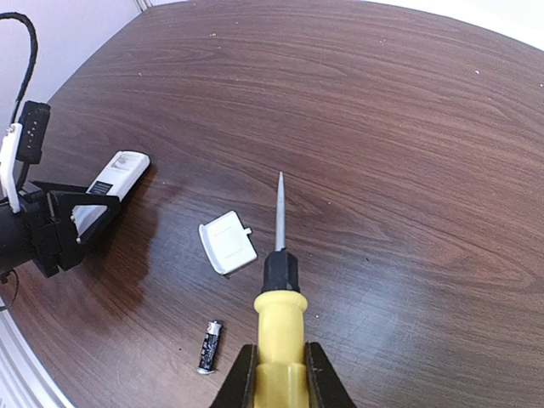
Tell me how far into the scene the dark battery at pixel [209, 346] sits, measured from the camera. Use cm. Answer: 19.3 centimetres
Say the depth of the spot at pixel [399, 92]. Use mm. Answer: 291 millimetres
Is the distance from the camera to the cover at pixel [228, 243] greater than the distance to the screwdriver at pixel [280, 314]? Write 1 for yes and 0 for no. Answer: 1
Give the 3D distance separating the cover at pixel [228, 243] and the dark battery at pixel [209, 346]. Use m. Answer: 0.085 metres
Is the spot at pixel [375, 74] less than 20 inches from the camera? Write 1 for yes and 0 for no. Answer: 1
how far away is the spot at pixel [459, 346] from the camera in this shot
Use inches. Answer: 6.5 inches
